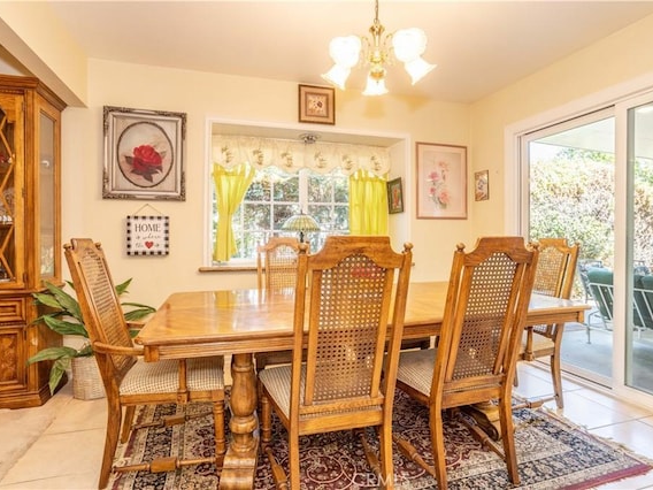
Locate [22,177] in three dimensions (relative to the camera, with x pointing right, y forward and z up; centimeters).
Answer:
(-199, 241, 44)

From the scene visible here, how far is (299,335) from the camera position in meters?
1.30

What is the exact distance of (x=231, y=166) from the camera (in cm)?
341

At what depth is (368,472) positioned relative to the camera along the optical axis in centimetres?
171

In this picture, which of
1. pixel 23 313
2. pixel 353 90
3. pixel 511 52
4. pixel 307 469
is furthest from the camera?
pixel 353 90

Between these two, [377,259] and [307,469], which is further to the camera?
[307,469]

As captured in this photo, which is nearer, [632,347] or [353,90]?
[632,347]

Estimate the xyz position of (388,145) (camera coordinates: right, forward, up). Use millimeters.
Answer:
(647, 3925, 1051)

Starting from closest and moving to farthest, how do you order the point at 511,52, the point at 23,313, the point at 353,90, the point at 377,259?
1. the point at 377,259
2. the point at 23,313
3. the point at 511,52
4. the point at 353,90

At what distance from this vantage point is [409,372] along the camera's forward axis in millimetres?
1770

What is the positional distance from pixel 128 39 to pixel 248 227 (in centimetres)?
176

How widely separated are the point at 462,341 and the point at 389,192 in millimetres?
2621

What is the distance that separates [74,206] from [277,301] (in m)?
2.02

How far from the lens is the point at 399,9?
2.29 metres

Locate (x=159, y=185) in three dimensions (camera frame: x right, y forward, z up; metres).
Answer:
(-1.39, 3.06, 0.49)

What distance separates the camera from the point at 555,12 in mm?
2348

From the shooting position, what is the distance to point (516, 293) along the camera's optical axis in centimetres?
159

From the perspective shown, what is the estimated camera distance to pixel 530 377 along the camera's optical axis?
2.89m

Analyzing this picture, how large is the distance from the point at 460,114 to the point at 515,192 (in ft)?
3.50

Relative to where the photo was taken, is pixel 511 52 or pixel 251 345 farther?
pixel 511 52

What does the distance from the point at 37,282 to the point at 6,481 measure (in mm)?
1224

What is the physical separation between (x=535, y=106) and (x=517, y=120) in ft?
0.61

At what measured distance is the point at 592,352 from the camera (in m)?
2.98
